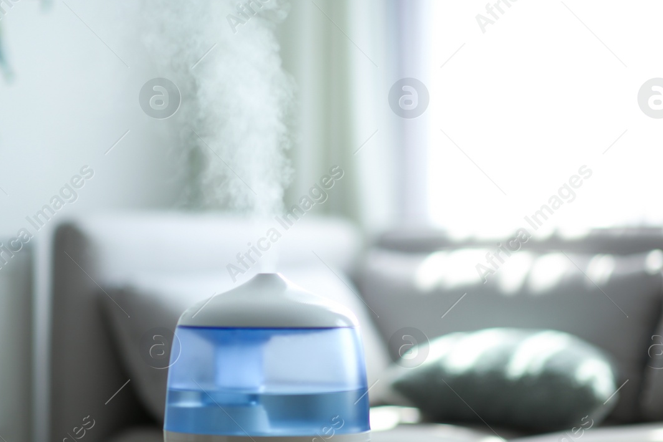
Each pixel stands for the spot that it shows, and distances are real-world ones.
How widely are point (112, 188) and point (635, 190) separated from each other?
4.91 feet

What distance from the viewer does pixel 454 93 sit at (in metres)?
2.99

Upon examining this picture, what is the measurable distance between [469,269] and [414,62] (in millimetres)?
887

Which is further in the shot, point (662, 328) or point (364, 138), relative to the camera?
point (364, 138)

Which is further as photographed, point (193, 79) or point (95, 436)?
point (193, 79)

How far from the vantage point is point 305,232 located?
8.96ft

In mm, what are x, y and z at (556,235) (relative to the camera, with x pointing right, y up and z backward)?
(574, -37, -2565)

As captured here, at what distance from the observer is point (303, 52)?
324cm

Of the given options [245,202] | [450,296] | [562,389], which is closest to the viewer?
[562,389]

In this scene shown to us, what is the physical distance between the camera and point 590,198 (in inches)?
107

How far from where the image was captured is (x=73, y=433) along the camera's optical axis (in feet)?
7.19

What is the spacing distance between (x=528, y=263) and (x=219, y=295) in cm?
148

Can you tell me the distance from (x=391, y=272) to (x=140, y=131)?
3.02 ft

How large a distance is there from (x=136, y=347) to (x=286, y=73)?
1327 mm

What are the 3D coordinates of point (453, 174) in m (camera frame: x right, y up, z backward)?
(0.37, 0.14, -3.01)

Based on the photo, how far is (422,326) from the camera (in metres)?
2.50

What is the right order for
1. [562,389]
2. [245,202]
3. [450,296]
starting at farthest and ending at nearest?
[245,202] → [450,296] → [562,389]

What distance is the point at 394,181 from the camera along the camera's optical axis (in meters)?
3.17

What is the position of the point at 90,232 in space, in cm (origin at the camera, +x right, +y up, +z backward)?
(-54, -3, -220)

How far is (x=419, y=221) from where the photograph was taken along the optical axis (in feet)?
10.2

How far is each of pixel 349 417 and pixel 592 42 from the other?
192 centimetres

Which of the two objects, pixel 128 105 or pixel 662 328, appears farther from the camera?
pixel 128 105

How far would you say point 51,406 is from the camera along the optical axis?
2.23 meters
